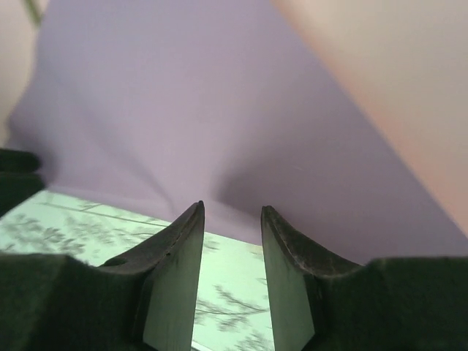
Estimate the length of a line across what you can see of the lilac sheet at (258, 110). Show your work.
True size: about 12.3 cm
Endpoints: (225, 235), (283, 19)
Size in pixels = sqrt((283 - 225)^2 + (235 - 19)^2) = 224 px
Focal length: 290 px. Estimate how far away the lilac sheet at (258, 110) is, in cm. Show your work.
Depth = focal length * true size / size in pixels = 290 * 12.3 / 224 = 15.9 cm
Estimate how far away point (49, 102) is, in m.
0.21
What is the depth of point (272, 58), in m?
0.14
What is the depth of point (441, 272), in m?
0.03
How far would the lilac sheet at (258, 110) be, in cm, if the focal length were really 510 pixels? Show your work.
Depth = focal length * true size / size in pixels = 510 * 12.3 / 224 = 28.0 cm
